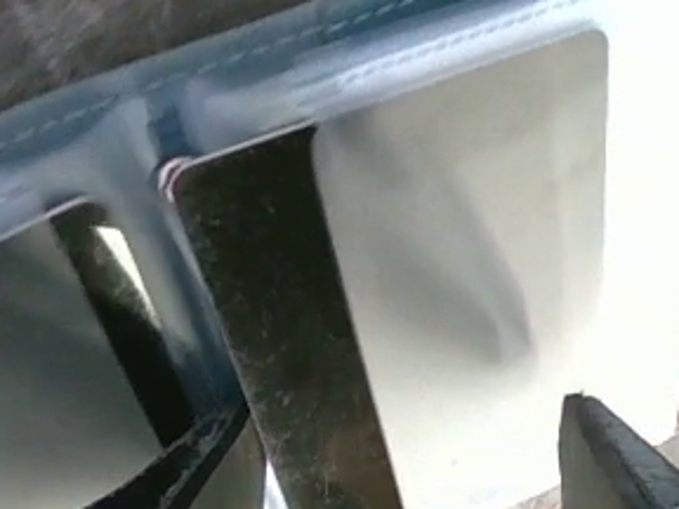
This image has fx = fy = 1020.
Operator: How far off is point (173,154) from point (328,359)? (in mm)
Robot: Point (328,359) and point (173,154) are 37mm apart.
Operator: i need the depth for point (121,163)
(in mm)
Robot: In this image, the depth of point (121,163) is roughly 114mm.
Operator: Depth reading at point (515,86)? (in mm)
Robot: The distance between the lens and point (515,86) is 121mm.
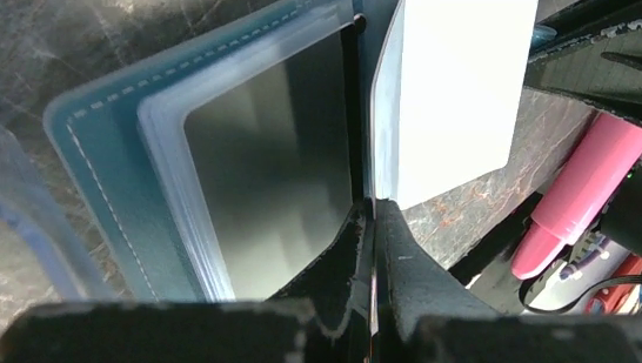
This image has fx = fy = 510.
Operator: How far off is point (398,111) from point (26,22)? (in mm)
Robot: Point (26,22) and point (398,111) are 104mm apart.
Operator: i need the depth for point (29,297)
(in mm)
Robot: In this image, the depth of point (29,297) is roughly 128mm.
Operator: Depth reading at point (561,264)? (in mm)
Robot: The distance between the lens and point (561,264) is 377mm.
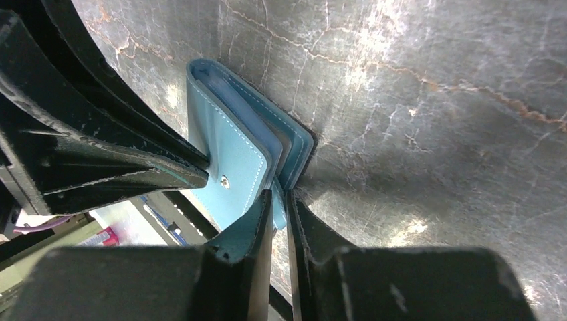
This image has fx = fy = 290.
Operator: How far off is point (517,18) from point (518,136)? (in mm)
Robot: Point (518,136) and point (517,18) are 32mm apart.
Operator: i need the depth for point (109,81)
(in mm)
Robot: In this image, the depth of point (109,81) is roughly 129mm.
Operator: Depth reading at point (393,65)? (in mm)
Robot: The distance between the lens and point (393,65) is 96mm.
